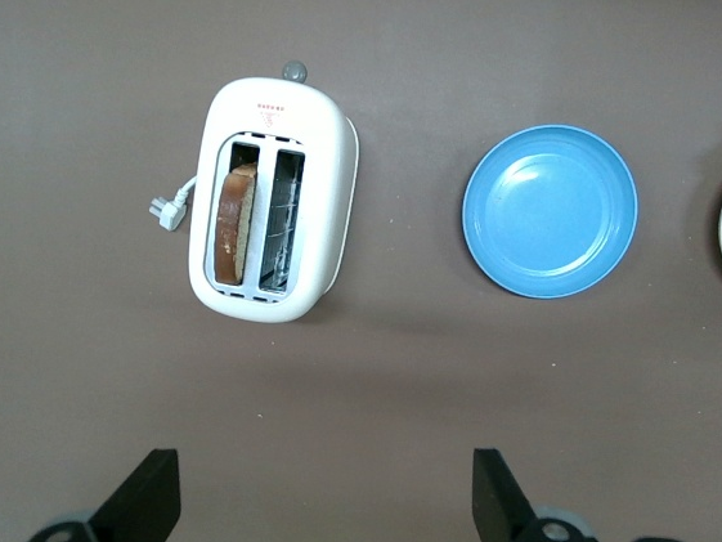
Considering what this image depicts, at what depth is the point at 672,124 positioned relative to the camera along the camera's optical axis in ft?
1.883

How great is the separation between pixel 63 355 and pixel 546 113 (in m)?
0.686

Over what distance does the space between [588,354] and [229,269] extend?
450 millimetres

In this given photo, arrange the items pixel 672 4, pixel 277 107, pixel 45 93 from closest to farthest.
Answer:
pixel 277 107 < pixel 672 4 < pixel 45 93

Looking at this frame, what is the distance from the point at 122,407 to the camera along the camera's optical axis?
666mm

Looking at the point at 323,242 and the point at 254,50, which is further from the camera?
the point at 254,50

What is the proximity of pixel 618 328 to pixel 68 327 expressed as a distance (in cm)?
70.5

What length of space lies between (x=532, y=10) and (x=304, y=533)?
2.362 feet

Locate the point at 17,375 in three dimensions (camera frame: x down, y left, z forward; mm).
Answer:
(141, 465, 668)

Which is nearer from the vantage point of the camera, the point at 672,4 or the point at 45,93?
the point at 672,4

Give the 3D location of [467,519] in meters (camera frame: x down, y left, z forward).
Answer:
(0.331, -0.142, 0.661)

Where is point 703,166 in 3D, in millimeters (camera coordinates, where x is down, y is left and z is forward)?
(-122, -400, 578)

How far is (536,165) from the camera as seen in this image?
579 millimetres

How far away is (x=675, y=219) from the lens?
589 mm

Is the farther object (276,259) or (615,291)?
(615,291)

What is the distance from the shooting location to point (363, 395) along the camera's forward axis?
2.111ft

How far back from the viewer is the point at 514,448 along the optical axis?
2.107 ft

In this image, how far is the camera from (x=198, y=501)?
26.79 inches

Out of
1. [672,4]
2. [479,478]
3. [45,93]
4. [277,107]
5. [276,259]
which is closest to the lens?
[479,478]

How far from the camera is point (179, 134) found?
608mm

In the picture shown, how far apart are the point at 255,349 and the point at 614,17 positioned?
0.581 meters

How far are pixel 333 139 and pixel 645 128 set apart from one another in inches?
15.05

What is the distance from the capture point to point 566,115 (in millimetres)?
579
